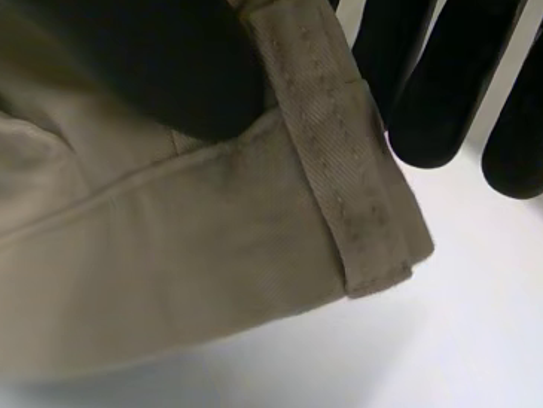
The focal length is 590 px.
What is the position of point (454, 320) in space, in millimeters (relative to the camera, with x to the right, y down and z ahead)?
(122, 78, 384)

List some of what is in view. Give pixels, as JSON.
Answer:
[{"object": "shorts", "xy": [332, 170]}]

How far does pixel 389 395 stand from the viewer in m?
0.311

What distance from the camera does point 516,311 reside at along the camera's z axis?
427 millimetres

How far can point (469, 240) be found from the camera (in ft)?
1.575

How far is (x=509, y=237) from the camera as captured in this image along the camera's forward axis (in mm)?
517

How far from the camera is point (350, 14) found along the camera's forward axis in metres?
0.682

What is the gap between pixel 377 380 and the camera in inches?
12.50

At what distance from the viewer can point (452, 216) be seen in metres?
0.497

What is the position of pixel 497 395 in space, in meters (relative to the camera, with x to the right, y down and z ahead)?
(0.137, 0.116, 0.346)

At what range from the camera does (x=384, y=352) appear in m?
0.336
